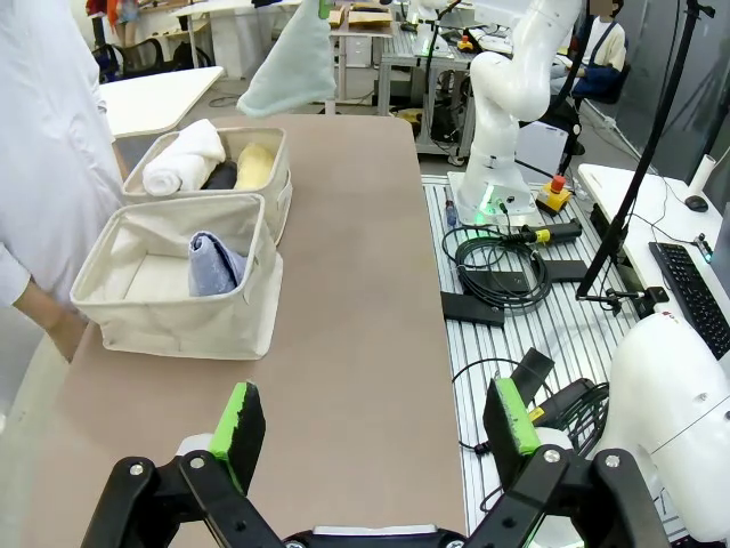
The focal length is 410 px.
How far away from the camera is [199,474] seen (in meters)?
0.088

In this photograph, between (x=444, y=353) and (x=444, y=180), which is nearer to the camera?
(x=444, y=353)

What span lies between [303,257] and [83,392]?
1.431 ft

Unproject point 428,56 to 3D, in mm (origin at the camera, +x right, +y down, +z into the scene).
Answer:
(354, -1213, 2023)

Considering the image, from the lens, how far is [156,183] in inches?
23.90

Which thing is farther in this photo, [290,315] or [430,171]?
[430,171]

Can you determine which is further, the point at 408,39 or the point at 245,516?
the point at 408,39

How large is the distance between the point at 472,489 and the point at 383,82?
2222 mm

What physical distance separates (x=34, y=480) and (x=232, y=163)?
2.252ft

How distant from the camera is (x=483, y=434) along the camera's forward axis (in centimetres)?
64.9

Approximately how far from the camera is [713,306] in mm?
742

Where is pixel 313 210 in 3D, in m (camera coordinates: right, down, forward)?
(-0.100, -0.134, 0.809)

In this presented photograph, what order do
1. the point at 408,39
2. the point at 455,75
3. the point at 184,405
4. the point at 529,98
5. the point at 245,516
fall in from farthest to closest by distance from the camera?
1. the point at 455,75
2. the point at 408,39
3. the point at 529,98
4. the point at 184,405
5. the point at 245,516

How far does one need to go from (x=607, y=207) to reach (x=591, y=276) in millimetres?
438

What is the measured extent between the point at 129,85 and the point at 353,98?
235.8 cm

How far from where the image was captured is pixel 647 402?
0.309 meters

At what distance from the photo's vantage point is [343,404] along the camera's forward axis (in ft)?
1.750

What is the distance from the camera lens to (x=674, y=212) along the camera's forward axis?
3.338ft

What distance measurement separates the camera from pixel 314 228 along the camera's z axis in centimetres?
77.4

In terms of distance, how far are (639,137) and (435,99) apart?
216.2 cm

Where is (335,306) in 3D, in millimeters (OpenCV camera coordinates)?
(-44, 44, 648)

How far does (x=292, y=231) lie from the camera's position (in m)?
0.768

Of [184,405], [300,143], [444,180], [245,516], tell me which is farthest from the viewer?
[444,180]
